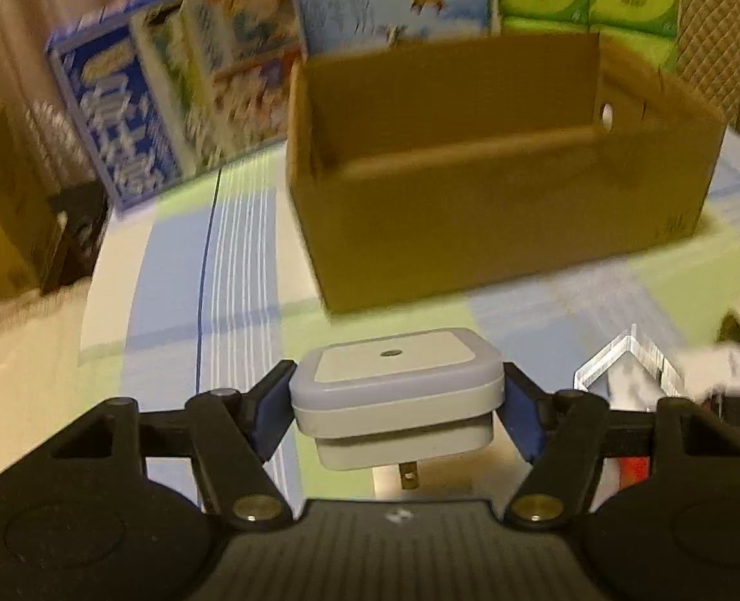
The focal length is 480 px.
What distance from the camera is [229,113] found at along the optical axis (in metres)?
0.50

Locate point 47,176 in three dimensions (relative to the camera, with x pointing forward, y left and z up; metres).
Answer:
(1.447, 1.220, 0.427)

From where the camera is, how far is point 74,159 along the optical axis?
1438 mm

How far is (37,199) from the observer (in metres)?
1.02

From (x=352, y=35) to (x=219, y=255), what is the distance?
0.33 metres

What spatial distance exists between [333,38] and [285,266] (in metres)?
0.32

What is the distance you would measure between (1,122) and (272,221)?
920 millimetres

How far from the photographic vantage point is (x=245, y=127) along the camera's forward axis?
0.53 meters

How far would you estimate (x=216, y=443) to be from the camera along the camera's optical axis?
0.08 meters

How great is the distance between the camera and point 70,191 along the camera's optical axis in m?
1.46

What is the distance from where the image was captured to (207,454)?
7.9 centimetres

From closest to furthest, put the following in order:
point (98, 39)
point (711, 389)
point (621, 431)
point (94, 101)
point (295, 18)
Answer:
point (621, 431) < point (711, 389) < point (98, 39) < point (94, 101) < point (295, 18)

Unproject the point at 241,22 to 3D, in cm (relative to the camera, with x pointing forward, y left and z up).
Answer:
(43.3, 14.3, 29.2)

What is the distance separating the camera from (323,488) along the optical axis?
0.29 m

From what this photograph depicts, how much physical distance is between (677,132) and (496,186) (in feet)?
0.47

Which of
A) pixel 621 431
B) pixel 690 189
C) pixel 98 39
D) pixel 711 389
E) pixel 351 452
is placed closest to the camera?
pixel 621 431

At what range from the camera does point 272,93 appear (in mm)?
514

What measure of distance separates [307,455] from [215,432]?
232mm

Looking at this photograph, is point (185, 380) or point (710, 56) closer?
point (185, 380)

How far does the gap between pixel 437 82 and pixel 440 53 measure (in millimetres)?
32

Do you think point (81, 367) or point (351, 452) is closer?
point (351, 452)

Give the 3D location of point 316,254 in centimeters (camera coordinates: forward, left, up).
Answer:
(32.2, 3.6, 3.1)

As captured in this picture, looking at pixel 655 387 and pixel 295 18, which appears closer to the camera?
pixel 655 387
